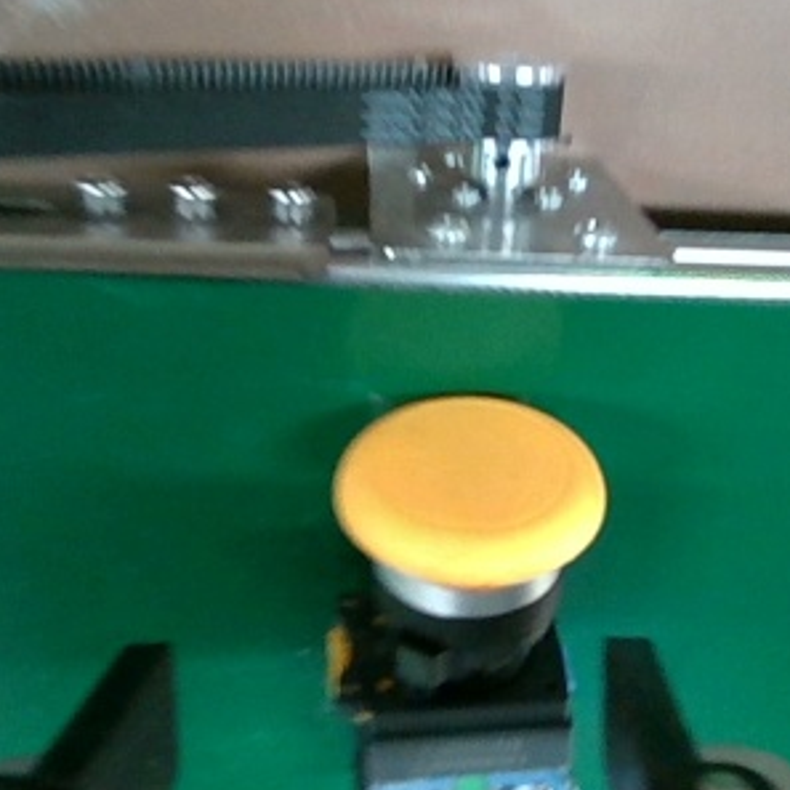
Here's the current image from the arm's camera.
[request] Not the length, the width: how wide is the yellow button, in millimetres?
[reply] About 41 millimeters.
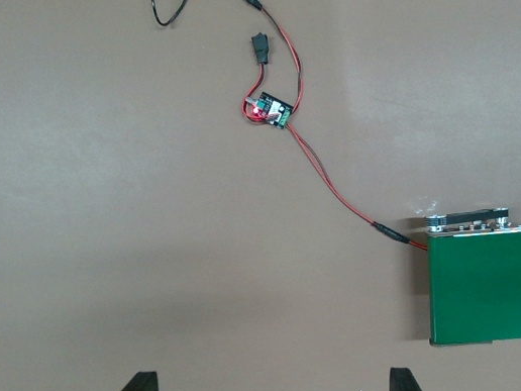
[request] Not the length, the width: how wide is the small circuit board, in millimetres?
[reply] About 48 millimeters.
